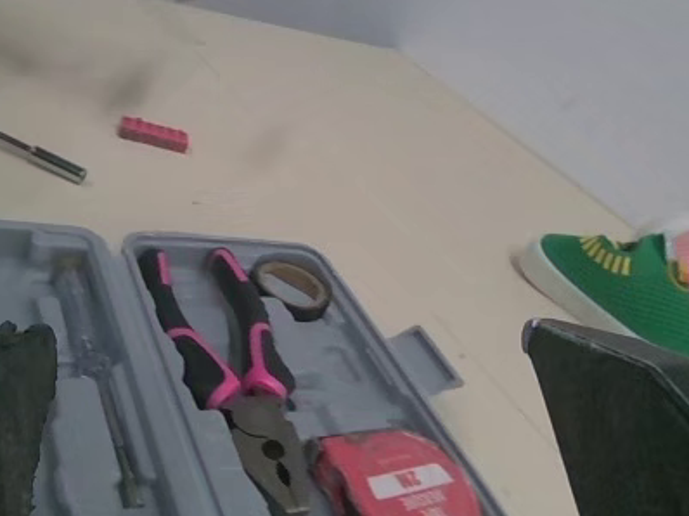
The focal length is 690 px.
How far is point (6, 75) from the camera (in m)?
0.47
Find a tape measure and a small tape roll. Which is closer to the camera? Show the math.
Tape measure: at (404, 499), depth ≈ 25.2 cm
Small tape roll: at (272, 274), depth ≈ 36.6 cm
Depths: 25.2 < 36.6
Closer to the camera: tape measure
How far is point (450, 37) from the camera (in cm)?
86.2
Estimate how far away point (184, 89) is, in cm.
56.6
